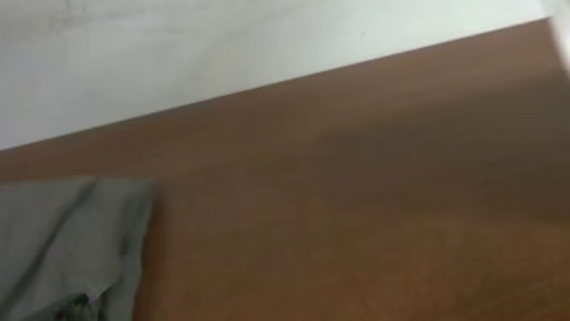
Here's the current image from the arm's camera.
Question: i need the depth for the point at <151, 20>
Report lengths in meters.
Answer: 0.59 meters.

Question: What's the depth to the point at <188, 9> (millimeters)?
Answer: 586 millimeters.

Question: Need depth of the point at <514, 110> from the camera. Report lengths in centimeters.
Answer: 46 centimeters.

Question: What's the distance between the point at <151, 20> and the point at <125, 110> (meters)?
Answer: 0.11 meters.

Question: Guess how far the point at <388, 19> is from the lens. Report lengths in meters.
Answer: 0.61 meters.

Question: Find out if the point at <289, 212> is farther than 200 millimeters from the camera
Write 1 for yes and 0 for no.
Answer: 1

